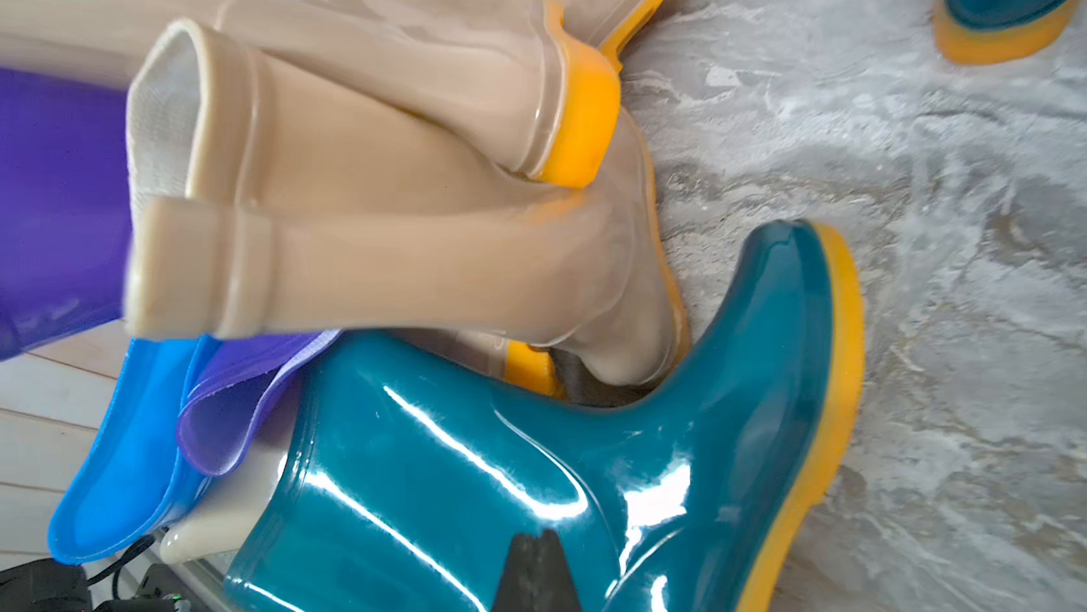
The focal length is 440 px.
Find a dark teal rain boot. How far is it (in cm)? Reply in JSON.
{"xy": [674, 487], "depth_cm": 17.8}
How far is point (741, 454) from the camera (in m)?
0.17
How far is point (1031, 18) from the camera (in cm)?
24.3
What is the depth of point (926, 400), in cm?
21.3
